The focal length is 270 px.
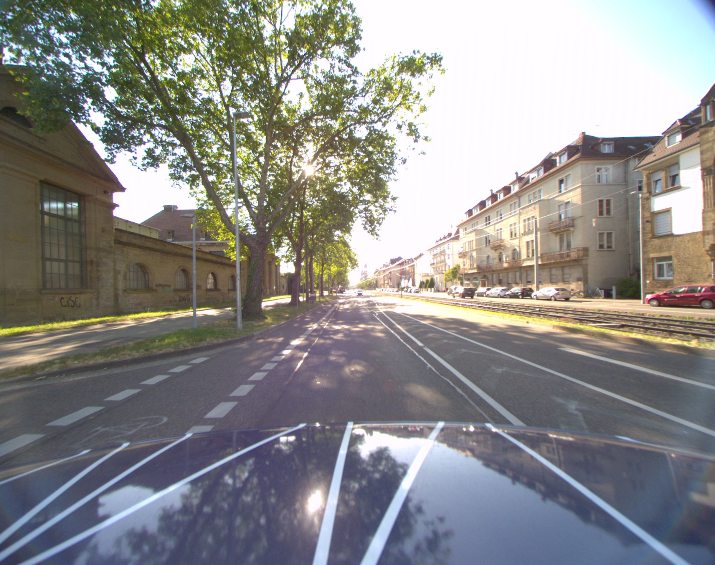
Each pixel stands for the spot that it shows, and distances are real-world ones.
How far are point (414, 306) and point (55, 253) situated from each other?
74.9 ft

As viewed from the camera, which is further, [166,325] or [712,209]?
[712,209]

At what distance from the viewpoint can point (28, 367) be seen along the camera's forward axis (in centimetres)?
577

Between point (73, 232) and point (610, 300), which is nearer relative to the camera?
point (73, 232)

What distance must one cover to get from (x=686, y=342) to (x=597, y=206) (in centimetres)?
2920

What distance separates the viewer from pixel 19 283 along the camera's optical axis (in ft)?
36.7

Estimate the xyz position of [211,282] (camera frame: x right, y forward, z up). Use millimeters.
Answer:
(-15803, 28500, -10)

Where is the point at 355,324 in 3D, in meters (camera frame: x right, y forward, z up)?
(-0.12, 13.34, -2.11)

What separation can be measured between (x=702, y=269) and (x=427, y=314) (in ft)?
70.6

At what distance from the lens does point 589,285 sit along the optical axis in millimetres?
30121

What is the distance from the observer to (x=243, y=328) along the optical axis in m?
11.8

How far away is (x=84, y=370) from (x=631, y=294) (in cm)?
3928

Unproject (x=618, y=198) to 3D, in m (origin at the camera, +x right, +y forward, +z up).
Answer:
(28.94, 30.82, 9.24)

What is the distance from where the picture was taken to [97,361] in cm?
612

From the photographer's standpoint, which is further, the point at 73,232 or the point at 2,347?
the point at 73,232

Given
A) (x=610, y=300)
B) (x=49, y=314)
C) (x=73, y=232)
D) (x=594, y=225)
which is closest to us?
(x=49, y=314)

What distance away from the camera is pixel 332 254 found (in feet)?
187

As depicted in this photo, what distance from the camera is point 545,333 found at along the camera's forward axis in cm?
923

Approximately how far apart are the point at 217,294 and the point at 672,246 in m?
41.7

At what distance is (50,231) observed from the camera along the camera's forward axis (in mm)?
12835

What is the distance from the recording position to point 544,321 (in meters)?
12.7

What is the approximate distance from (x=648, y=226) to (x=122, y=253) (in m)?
41.1

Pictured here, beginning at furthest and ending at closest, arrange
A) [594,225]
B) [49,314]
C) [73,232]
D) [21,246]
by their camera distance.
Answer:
[594,225] → [73,232] → [49,314] → [21,246]
